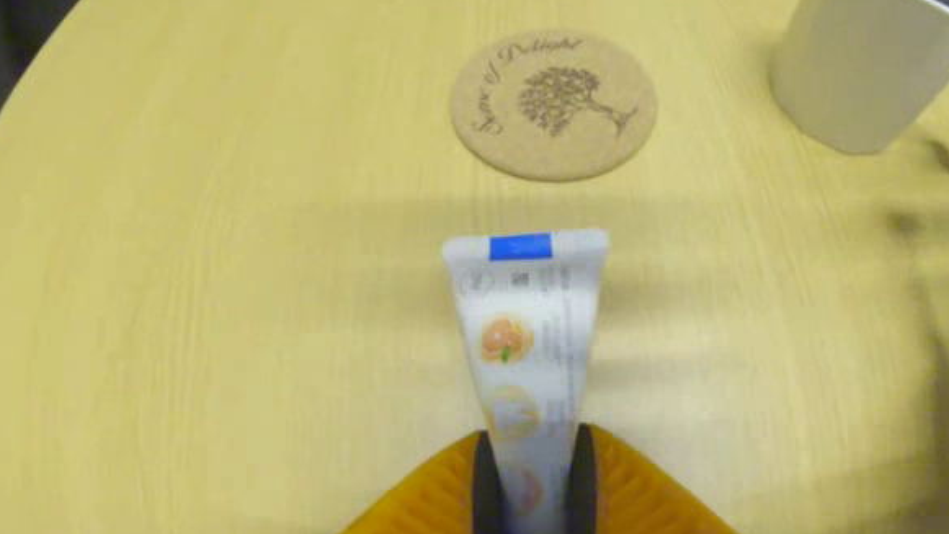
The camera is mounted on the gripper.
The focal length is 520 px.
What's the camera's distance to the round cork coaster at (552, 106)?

Approximately 8.7 inches.

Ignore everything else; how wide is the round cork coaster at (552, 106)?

Probably around 3.6 inches.

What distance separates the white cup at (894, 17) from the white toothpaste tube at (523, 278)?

~6.7 inches

